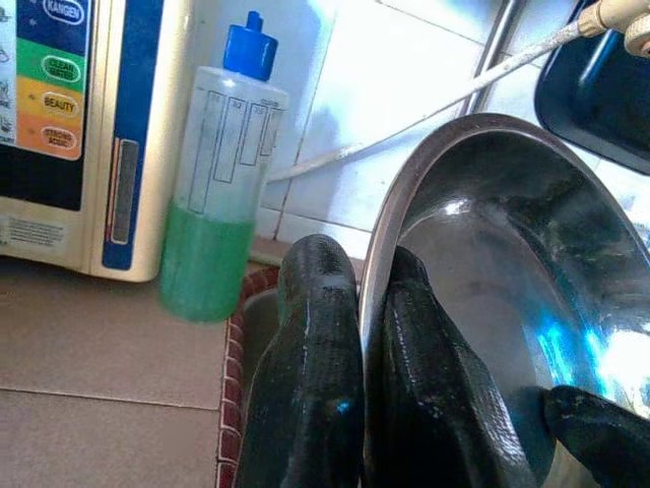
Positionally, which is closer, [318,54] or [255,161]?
[255,161]

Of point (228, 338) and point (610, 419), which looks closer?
point (610, 419)

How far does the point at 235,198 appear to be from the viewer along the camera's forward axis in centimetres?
26.5

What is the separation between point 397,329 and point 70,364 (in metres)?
0.230

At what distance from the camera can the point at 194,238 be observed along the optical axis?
0.270 metres

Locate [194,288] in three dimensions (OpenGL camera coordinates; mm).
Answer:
(-94, -31, -284)

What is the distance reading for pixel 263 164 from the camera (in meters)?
0.268

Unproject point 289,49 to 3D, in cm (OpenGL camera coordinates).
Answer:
(-3.9, 19.6, -40.8)

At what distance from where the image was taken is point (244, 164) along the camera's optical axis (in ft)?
0.846

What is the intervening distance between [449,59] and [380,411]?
17.83 inches

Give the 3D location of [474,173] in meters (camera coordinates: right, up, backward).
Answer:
(0.054, 0.026, -0.151)

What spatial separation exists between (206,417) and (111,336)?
0.085 m

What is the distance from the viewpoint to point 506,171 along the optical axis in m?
0.156

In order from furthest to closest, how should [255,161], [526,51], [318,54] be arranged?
1. [318,54]
2. [526,51]
3. [255,161]

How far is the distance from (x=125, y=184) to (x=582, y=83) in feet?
1.514

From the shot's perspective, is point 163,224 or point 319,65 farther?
point 319,65

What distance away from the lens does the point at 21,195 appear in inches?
9.61

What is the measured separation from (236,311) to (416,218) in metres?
0.218

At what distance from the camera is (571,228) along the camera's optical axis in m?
0.175

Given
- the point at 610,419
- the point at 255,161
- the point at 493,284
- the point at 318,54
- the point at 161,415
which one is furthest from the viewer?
the point at 318,54

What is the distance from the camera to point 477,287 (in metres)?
0.162

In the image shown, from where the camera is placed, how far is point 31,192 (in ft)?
0.801

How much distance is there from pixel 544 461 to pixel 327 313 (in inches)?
5.34
